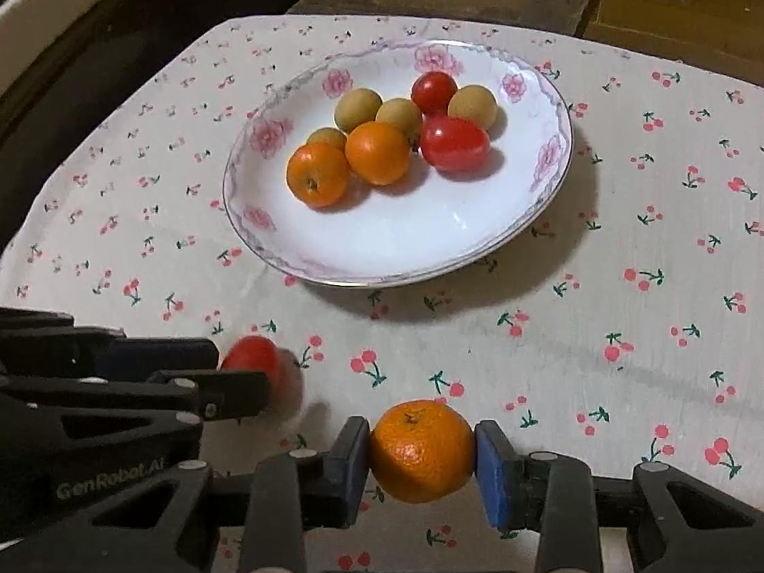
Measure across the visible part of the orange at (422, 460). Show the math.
Physical size ≈ 2.9 cm
Edges: (422, 400), (422, 503)
Size in pixels = 503 - 400 = 103 px
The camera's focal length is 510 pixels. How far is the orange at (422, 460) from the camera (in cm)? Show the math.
Depth = focal length * physical size / size in pixels = 510 * 2.9 / 103 = 14.4 cm
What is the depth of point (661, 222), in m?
0.237
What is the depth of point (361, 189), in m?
0.271
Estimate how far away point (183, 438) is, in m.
0.120
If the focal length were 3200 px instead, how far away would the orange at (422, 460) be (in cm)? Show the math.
Depth = focal length * physical size / size in pixels = 3200 * 2.9 / 103 = 90.1 cm
